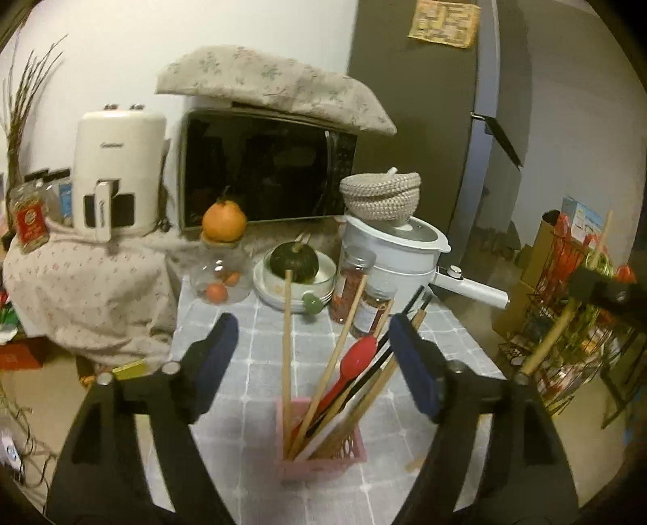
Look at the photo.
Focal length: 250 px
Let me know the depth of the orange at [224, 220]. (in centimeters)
~40.2cm.
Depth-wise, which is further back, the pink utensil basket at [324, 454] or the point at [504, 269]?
The point at [504, 269].
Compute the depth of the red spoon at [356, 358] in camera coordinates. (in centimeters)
~18.6cm.
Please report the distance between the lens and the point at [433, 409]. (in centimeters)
~6.5cm.
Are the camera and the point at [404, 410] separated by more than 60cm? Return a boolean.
False
